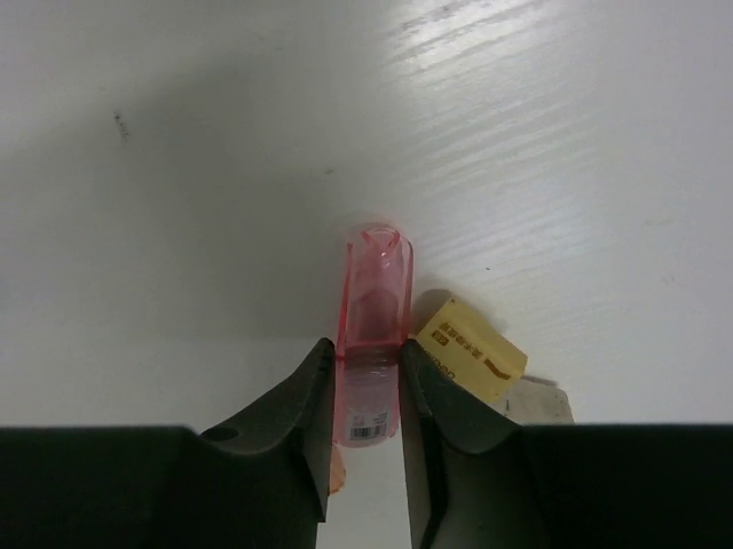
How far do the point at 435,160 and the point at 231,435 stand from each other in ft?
0.30

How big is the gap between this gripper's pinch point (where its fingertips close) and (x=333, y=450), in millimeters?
54

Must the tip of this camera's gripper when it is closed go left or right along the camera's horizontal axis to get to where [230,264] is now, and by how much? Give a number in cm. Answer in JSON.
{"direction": "left", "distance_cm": 4.2}

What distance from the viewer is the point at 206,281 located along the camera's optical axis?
141 millimetres

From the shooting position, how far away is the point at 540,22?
0.11 metres

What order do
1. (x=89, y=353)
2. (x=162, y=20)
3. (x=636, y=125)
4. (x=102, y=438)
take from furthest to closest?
1. (x=89, y=353)
2. (x=636, y=125)
3. (x=162, y=20)
4. (x=102, y=438)

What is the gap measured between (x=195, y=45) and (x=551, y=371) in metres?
0.16

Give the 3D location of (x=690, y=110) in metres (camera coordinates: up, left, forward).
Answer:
(0.048, -0.091, 0.127)

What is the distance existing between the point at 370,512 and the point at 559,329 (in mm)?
117

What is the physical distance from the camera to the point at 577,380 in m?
0.17

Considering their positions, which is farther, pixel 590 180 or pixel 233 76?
pixel 590 180

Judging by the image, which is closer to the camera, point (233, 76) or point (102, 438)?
point (102, 438)

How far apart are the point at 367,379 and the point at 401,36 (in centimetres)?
9.8

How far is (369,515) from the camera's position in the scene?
0.662 ft

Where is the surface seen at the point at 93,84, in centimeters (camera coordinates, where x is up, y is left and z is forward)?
(4.9, 7.0, 11.3)

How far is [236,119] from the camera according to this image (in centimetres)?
11.9

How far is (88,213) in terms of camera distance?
12.8 cm

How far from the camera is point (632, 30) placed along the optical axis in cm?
11.6

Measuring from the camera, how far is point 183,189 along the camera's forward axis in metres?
0.13

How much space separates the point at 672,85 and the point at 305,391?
0.13m

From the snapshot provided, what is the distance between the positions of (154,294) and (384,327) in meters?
0.07

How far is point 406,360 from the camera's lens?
0.12 meters

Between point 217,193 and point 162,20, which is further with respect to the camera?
point 217,193

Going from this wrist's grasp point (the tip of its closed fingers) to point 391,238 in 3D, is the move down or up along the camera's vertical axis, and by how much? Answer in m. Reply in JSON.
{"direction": "up", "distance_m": 0.035}

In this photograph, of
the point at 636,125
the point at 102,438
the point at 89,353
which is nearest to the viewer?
the point at 102,438

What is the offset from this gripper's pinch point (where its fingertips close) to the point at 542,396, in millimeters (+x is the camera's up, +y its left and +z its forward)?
(-20, -64, 14)

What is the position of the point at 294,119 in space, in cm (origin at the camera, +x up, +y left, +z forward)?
(4.2, 2.1, 12.0)
